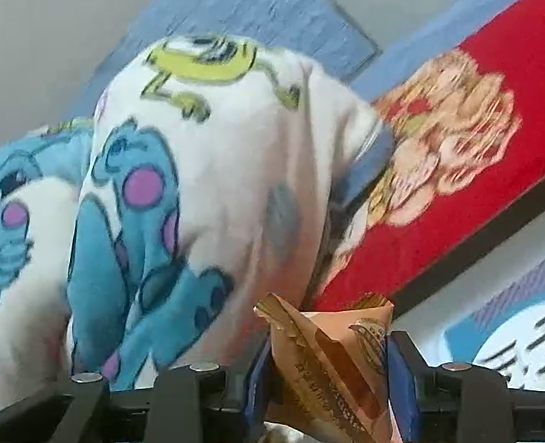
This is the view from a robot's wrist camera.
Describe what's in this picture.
A dark two-fingered gripper has a shiny orange-brown packet between its jaws, with a white cloth with blue and yellow-green cartoon prints and a red packet with a tan food picture behind it.
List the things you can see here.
A dark gripper, an orange-brown packet, a white cloth with cartoon prints, and a red and blue packet with a tan food picture.
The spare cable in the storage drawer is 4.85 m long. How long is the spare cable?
The spare cable is 4.85 m long.
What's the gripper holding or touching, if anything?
A shiny orange-brown packet
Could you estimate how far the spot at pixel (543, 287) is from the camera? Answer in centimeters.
about 23.7 centimetres
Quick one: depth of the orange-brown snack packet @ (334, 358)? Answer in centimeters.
about 12.7 centimetres
